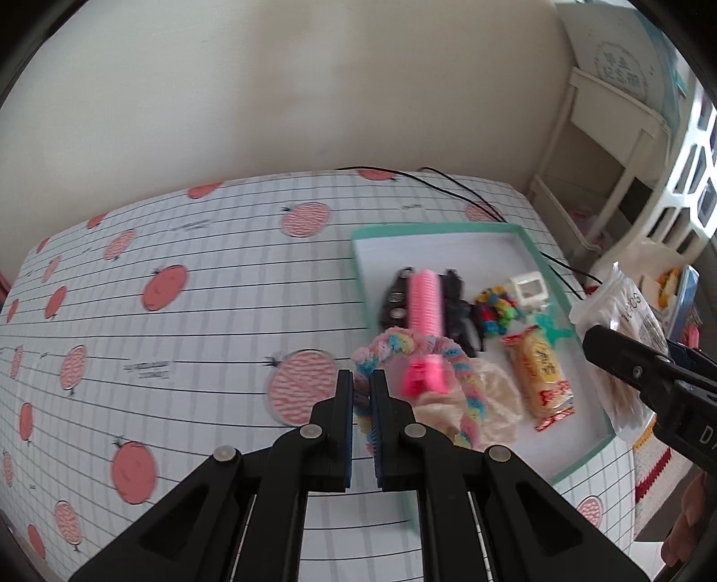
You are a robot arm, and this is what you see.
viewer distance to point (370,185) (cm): 39.2
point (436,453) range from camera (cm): 6.8
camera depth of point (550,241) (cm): 36.3
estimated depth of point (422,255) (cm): 31.6
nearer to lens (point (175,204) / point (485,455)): point (485,455)
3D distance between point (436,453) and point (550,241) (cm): 44.3
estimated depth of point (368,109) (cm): 36.3
